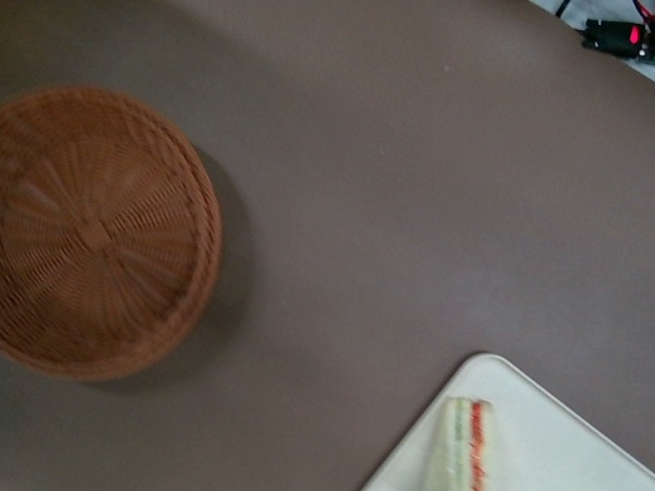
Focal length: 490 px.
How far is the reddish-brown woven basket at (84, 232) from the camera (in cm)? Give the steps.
True size ≈ 29.0 cm
Edge pixels: (89, 88), (89, 379)
Size in pixels = 379 - 88 = 291 px
Depth = focal length × true size / size in pixels = 490 × 29.0 / 291 = 48.8 cm
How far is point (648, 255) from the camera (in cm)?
52.6
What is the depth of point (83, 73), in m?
0.525
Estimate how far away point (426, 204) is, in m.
0.528
